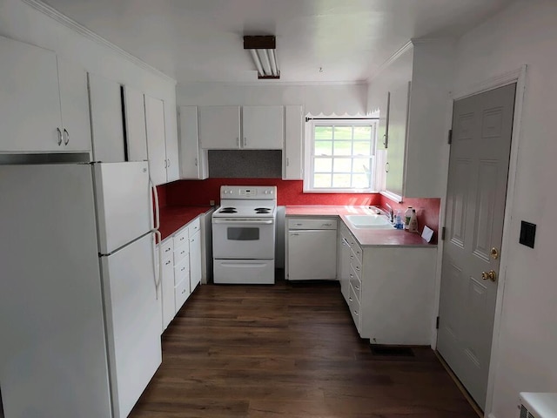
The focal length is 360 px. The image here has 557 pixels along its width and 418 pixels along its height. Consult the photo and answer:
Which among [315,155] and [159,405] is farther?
[315,155]

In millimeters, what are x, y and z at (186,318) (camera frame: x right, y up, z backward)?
(-926, -1101, -3619)

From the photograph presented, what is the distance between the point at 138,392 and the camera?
7.69ft

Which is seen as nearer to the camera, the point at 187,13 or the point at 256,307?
the point at 187,13

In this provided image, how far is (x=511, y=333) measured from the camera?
1.98 metres

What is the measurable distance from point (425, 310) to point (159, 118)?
10.3ft

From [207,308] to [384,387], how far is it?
78.3 inches

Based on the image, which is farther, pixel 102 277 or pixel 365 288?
pixel 365 288

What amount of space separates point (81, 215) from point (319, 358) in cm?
209

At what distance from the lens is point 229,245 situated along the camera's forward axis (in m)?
4.38

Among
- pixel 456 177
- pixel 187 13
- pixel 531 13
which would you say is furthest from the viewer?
pixel 456 177

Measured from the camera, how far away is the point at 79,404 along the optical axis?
2.08 metres

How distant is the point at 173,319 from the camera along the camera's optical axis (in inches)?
140

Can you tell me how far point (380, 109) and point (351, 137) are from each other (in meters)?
1.02

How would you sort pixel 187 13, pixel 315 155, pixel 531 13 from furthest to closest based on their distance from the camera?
1. pixel 315 155
2. pixel 187 13
3. pixel 531 13

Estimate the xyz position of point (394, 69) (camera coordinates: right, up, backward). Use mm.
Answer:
(1038, 1248, -3209)

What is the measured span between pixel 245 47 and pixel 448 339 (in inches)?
107

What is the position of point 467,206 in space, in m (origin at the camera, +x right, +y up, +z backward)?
(1.31, 0.02, -2.48)

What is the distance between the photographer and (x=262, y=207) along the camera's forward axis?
477 centimetres

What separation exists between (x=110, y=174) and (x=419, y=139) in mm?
2224

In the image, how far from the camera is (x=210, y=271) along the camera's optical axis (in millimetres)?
4621

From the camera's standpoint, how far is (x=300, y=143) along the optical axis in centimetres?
447

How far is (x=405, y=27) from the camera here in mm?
2408
